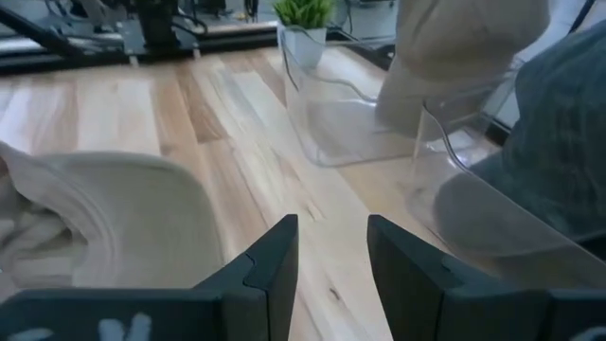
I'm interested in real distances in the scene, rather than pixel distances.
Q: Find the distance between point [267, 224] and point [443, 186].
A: Approximately 15 cm.
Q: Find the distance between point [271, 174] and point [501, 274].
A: Approximately 22 cm.
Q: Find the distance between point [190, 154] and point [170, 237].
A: Approximately 13 cm.
